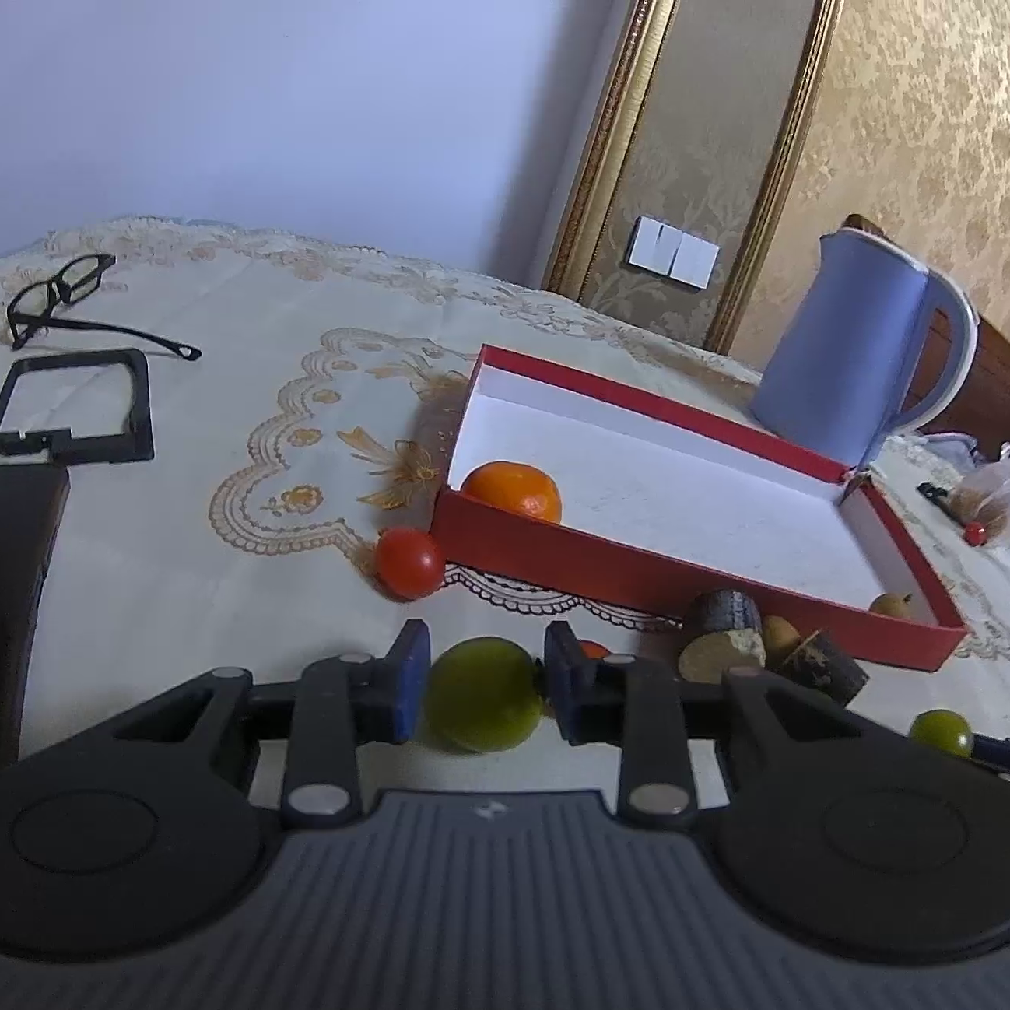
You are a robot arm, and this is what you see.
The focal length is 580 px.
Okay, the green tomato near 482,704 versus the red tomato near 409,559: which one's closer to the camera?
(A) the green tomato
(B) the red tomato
A
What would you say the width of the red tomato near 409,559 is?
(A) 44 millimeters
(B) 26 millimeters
B
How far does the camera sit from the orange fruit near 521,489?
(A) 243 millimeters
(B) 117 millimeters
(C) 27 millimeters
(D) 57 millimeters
A
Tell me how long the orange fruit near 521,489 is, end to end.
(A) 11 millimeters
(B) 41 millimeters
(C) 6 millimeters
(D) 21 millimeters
B
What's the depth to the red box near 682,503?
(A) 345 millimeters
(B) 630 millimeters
A
